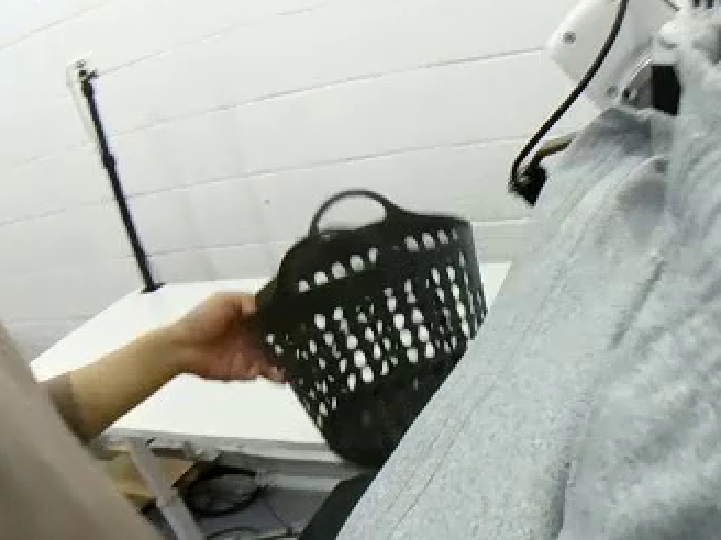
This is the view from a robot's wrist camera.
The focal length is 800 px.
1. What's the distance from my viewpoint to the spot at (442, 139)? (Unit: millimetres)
1737 millimetres
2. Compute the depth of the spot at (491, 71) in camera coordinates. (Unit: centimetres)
163.3 centimetres
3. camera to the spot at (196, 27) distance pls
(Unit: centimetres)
187.5 centimetres
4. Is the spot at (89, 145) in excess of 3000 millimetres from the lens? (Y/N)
N
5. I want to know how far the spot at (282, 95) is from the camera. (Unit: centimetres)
185.5 centimetres
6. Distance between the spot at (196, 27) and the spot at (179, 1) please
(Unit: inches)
3.3 inches
